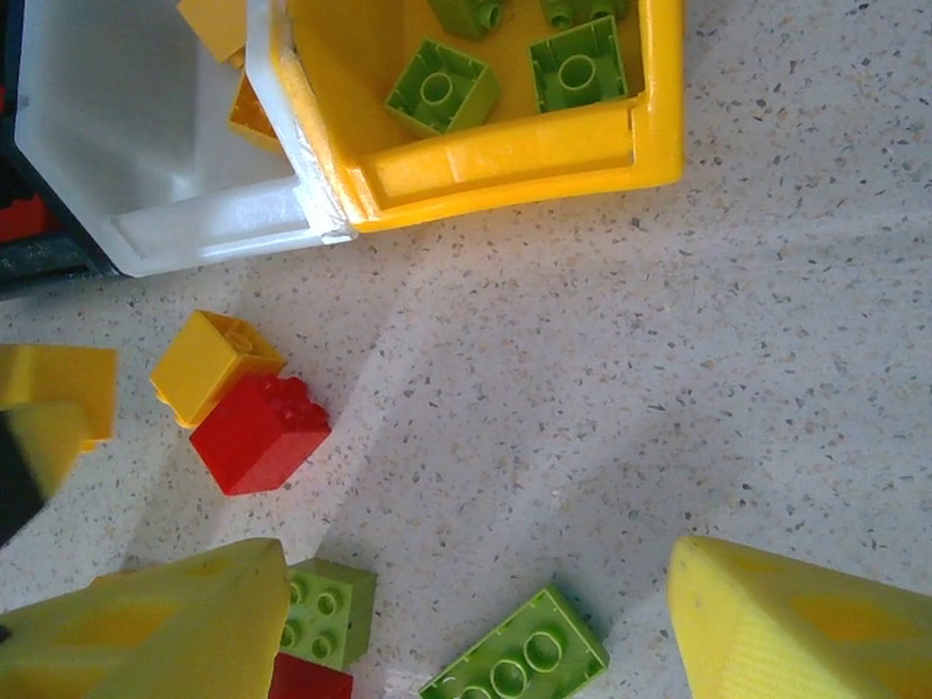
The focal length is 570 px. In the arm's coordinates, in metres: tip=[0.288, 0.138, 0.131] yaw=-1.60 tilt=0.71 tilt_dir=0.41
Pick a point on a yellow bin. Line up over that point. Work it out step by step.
Yellow bin: pixel (335, 54)
Spot straight below the gripper: (591, 503)
Error right in the picture ~ -0.071 m
Error up in the picture ~ 0.155 m
Picture right, in the arm's axes = (cos(yaw), sin(yaw)) = (cos(-1.60), sin(-1.60)) = (-0.029, -1.000)
Picture up, in the arm's axes = (-sin(yaw), cos(yaw)) = (1.000, -0.029)
Move = error right * picture right + error up * picture up = -0.071 * (-0.029, -1.000) + 0.155 * (1.000, -0.029) = (0.157, 0.067) m
Target = tip + move = (0.288, 0.138) + (0.157, 0.067) = (0.445, 0.205) m
Length of the move = sqrt(0.157**2 + 0.067**2) = 0.171 m
Lined up before moving (within 0.02 m)? 0.171 >= 0.02, so no
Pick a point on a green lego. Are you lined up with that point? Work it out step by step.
Green lego: pixel (328, 625)
Spot straight below the gripper: (591, 503)
Error right in the picture ~ -0.098 m
Error up in the picture ~ -0.045 m
Picture right, in the arm's axes = (cos(yaw), sin(yaw)) = (cos(-1.60), sin(-1.60)) = (-0.029, -1.000)
Picture up, in the arm's axes = (-sin(yaw), cos(yaw)) = (1.000, -0.029)
Move = error right * picture right + error up * picture up = -0.098 * (-0.029, -1.000) + (-0.045) * (1.000, -0.029) = (-0.042, 0.099) m
Target = tip + move = (0.288, 0.138) + (-0.042, 0.099) = (0.246, 0.237) m
Length of the move = sqrt((-0.042)**2 + 0.099**2) = 0.108 m
Lined up (within 0.02 m)? 0.108 >= 0.02, so no
